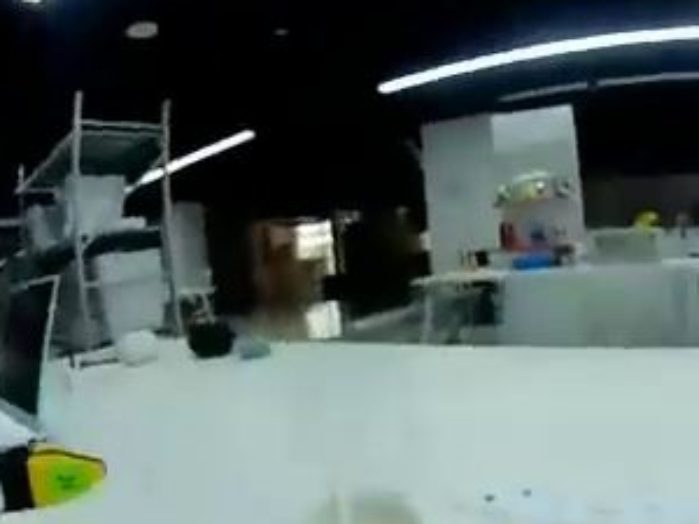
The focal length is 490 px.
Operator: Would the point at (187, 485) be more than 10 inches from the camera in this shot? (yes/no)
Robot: yes
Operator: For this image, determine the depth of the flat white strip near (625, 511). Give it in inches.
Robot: about 12.0 inches
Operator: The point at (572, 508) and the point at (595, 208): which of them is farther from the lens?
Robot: the point at (595, 208)
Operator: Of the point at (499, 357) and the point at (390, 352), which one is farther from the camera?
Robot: the point at (390, 352)
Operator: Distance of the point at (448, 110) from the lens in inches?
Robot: about 206.5 inches
